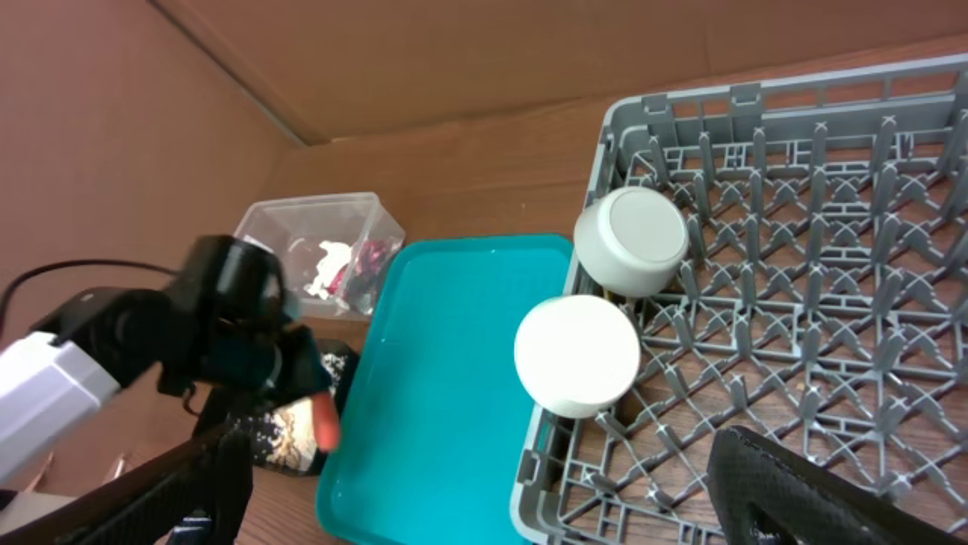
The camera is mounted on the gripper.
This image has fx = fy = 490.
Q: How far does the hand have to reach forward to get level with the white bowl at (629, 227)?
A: approx. 38.3 cm
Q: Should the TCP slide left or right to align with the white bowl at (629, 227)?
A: right
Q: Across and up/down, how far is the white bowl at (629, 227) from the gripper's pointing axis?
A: right by 14.5 cm and down by 9.0 cm
